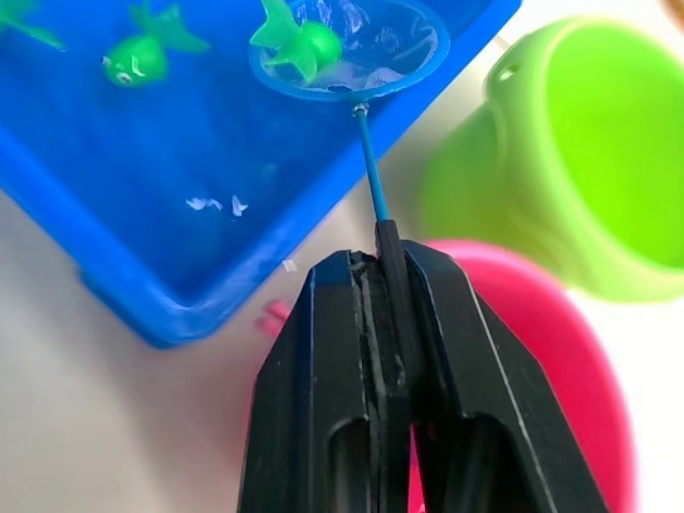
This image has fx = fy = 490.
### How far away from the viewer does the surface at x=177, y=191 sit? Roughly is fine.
19 centimeters

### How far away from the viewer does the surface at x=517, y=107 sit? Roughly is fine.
16 centimeters

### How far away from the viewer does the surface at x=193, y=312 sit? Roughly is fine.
13 centimeters

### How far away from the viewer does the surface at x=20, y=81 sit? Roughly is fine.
17 centimeters

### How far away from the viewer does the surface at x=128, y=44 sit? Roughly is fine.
18 centimeters

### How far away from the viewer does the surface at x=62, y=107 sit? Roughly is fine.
18 centimeters

